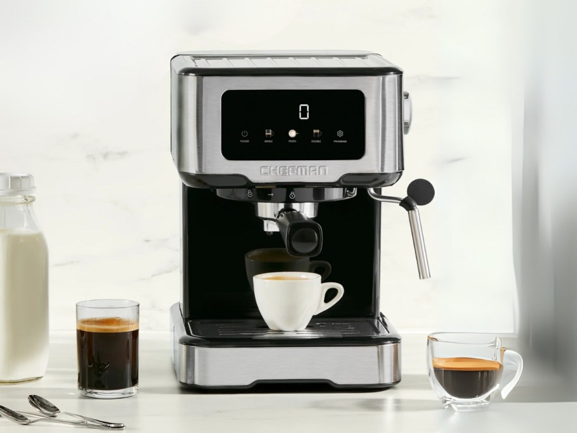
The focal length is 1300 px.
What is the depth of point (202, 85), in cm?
120.2
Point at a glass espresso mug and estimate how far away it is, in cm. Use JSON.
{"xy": [470, 369], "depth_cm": 119.8}
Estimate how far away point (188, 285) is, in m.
1.33
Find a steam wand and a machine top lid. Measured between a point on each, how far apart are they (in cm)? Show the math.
Steam wand: at (410, 206), depth ≈ 122.5 cm
Machine top lid: at (283, 62), depth ≈ 125.0 cm
Offset across the image ≈ 18.3 cm
Depth offset = 125.0 - 122.5 = 2.5 cm
Straight-line distance = sqrt(offset across the image^2 + depth offset^2) = sqrt(18.3^2 + 2.5^2) = 18.5 cm
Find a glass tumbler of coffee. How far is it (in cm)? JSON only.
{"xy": [107, 347], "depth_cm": 122.8}
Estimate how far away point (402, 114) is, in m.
1.22
